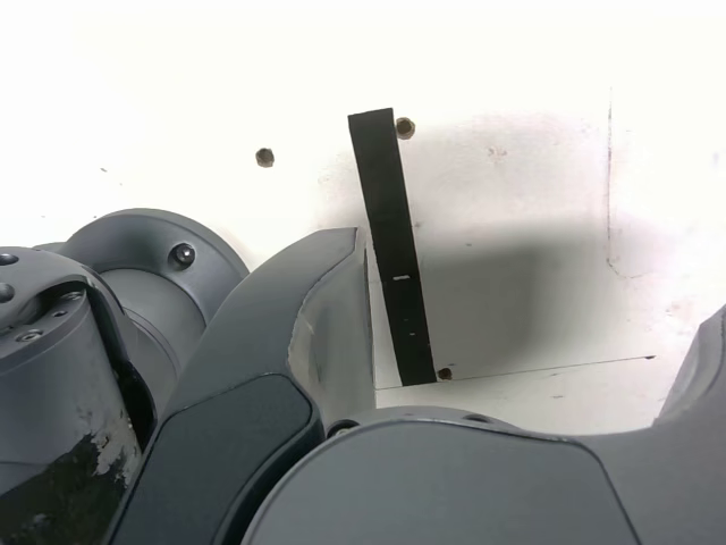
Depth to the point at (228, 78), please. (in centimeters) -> 18.8 centimetres
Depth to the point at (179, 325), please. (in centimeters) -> 19.6 centimetres
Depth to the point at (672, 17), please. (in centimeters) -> 17.3 centimetres
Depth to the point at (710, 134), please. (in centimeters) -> 19.1 centimetres
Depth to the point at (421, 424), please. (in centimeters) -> 6.1 centimetres
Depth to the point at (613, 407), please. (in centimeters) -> 25.6 centimetres
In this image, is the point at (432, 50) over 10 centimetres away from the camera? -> yep
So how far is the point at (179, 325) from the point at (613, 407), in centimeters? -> 24.2 centimetres
